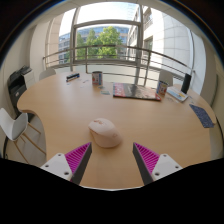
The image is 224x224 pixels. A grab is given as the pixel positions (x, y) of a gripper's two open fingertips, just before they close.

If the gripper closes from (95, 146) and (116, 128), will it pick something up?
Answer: Yes

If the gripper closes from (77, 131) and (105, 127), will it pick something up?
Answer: No

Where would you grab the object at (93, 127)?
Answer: [[90, 137], [121, 133]]

